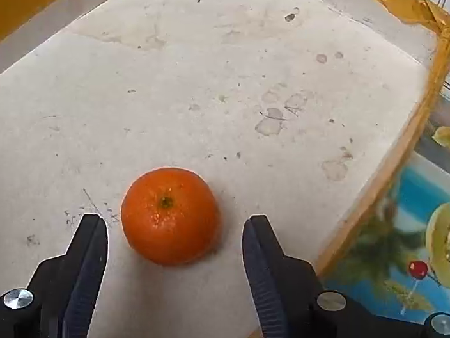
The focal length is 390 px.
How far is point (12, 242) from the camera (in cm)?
15.1
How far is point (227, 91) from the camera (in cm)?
18.8
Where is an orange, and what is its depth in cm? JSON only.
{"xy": [167, 211], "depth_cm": 12.7}
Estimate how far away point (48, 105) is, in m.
0.19
